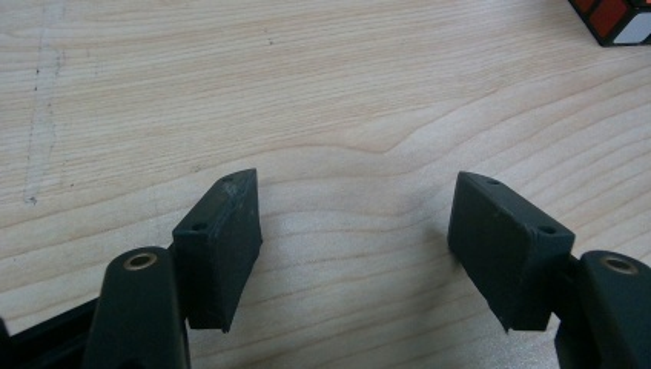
Between the spot at x=498, y=275 and the spot at x=28, y=326, the one that lies farther from the camera is the spot at x=28, y=326.
A string stretched from the spot at x=123, y=197 to the spot at x=498, y=275 would measure 11.5 cm.
Along the camera's viewing axis, the spot at x=601, y=180 is 11.7 cm out.
The additional distance from the camera to the spot at x=530, y=79, beyond the spot at x=390, y=303, is 4.4 cm.
The spot at x=530, y=79 and the spot at x=275, y=208 are 12.0 cm apart.
From where the picture was taken, the spot at x=123, y=197 is about 11.3 cm away.
The depth of the spot at x=275, y=208 is 11.2 cm.
